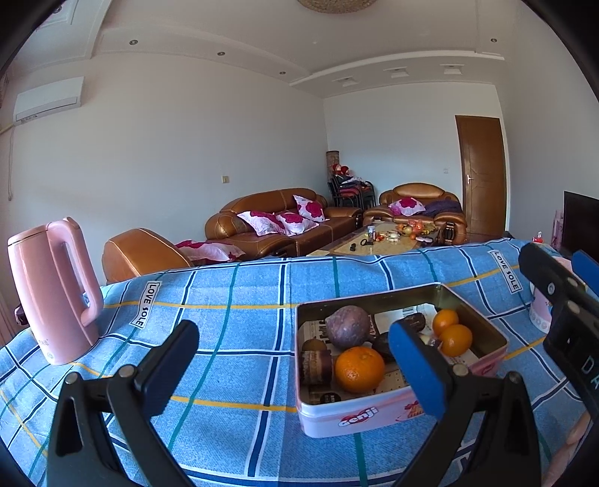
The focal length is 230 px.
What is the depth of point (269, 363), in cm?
23.4
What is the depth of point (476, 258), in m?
0.298
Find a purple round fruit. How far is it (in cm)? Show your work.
Pixel: (348, 325)
Edges: (327, 333), (370, 320)
Apparent size = √((370 − 327)² + (333 − 320)²) = 45 px
Actual size ≈ 4.7 cm
Depth = focal length × actual size ÷ apparent size = 230 × 4.7 ÷ 45 = 24.0 cm
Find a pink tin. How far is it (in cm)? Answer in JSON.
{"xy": [348, 416], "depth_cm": 13.0}
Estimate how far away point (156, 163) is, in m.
1.928
